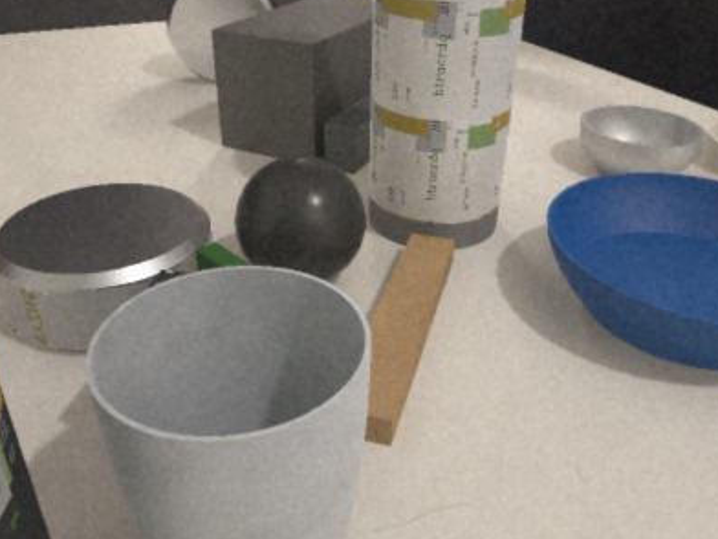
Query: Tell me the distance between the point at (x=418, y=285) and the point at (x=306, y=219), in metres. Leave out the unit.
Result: 0.055
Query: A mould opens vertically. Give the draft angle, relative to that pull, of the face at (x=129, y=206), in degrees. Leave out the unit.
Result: 90
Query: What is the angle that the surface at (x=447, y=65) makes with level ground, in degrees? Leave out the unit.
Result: 90
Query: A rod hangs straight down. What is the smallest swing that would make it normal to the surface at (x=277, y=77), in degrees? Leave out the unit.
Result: 90
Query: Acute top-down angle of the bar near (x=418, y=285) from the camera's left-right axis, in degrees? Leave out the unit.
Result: 74
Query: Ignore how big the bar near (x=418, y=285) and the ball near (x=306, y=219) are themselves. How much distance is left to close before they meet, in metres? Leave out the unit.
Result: 0.018
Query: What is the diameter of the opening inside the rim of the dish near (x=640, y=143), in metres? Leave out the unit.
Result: 0.068
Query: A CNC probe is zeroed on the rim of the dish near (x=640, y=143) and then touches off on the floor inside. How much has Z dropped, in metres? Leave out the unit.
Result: 0.021
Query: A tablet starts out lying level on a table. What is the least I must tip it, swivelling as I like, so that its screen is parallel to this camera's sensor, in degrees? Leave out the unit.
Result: 58
